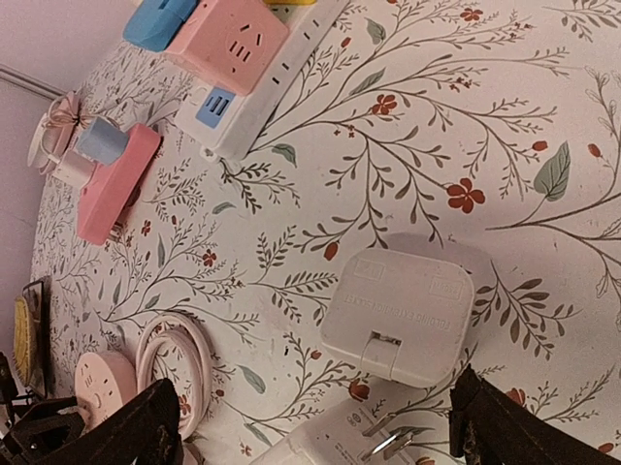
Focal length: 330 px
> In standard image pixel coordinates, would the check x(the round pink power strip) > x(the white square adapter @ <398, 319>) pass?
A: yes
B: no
B
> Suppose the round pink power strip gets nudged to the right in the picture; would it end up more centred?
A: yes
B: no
A
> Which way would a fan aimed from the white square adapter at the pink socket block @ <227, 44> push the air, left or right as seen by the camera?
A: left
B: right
A
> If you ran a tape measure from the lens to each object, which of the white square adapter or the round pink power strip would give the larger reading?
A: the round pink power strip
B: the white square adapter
A
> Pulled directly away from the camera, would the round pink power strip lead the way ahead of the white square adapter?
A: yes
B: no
A
